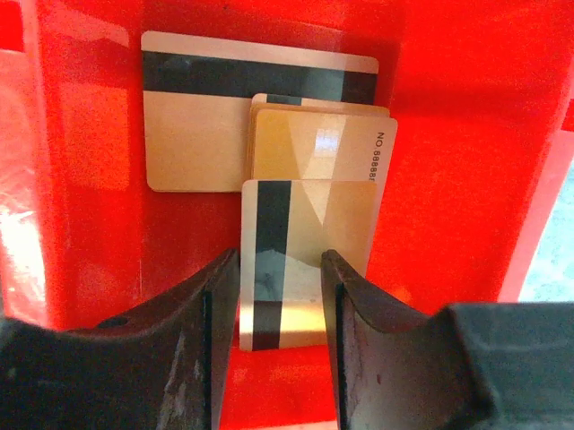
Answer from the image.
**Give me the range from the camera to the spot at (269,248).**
About 14.5 cm.

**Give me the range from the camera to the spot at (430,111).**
About 13.4 cm.

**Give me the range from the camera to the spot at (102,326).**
About 7.3 cm.

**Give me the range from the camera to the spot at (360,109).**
About 13.8 cm.

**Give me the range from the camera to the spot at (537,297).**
About 20.7 cm.

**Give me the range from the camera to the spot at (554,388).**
About 2.9 cm.

